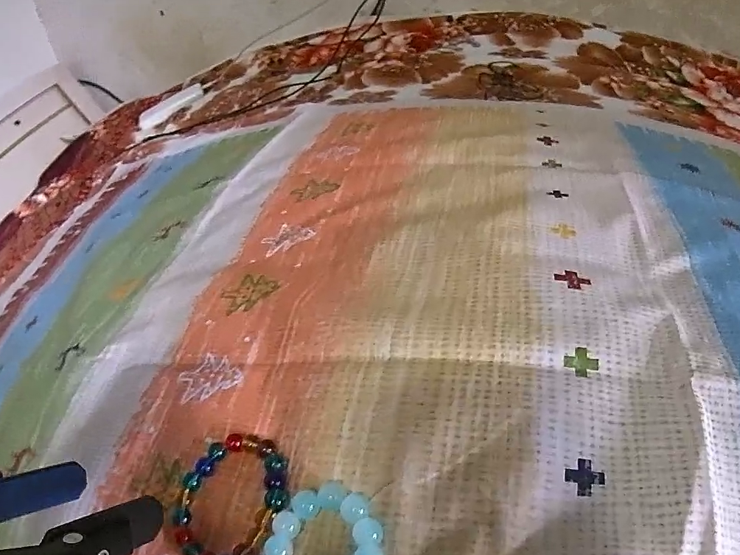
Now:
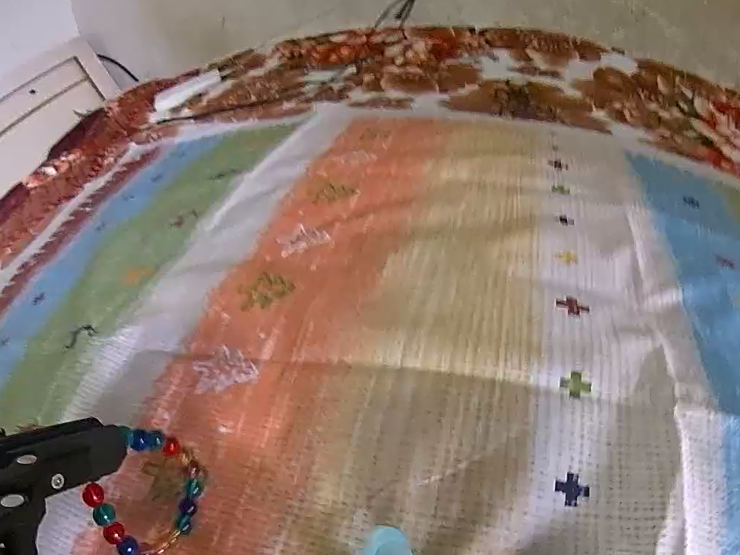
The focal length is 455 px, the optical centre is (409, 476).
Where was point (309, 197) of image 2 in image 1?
[292, 195]
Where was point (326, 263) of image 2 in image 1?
[311, 259]
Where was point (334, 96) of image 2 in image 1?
[316, 96]
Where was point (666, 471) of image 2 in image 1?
[688, 449]
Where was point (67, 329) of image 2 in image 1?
[57, 351]
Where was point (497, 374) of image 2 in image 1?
[494, 357]
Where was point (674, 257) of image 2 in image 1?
[677, 223]
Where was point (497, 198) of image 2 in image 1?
[486, 178]
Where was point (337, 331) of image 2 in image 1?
[323, 327]
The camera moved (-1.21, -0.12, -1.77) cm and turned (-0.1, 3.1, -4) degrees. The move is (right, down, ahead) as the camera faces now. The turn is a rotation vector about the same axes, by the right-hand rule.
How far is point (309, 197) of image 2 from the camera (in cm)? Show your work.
Same point in image 1: (292, 195)
Lens distortion: too large to triangulate
Estimated depth ≈ 32.5 cm
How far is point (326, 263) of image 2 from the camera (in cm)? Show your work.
Same point in image 1: (311, 259)
Lens distortion: too large to triangulate
Estimated depth ≈ 27.6 cm
